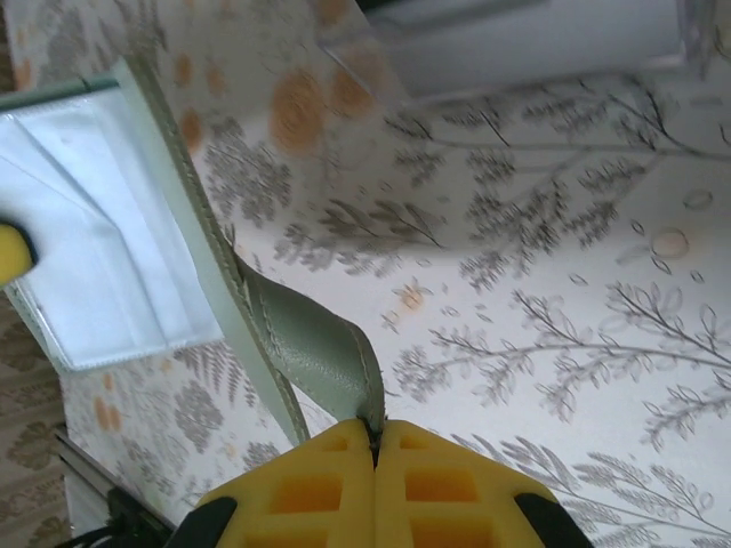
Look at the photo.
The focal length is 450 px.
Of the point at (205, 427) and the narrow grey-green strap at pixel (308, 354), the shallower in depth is the narrow grey-green strap at pixel (308, 354).
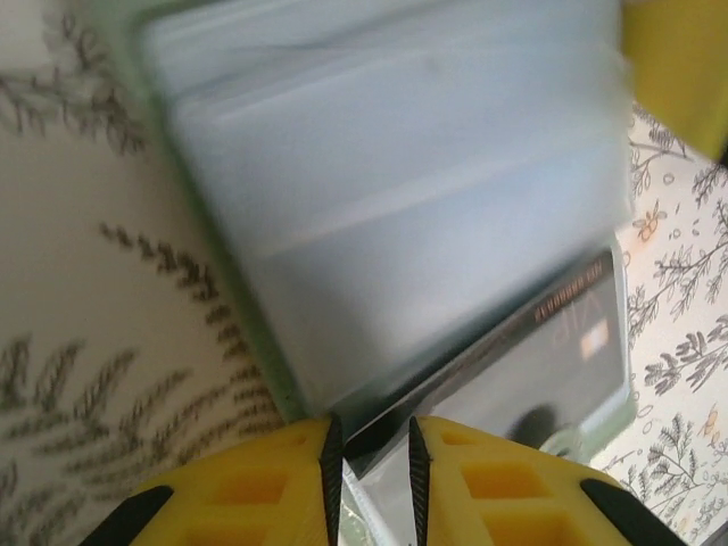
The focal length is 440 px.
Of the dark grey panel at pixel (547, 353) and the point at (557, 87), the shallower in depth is the point at (557, 87).
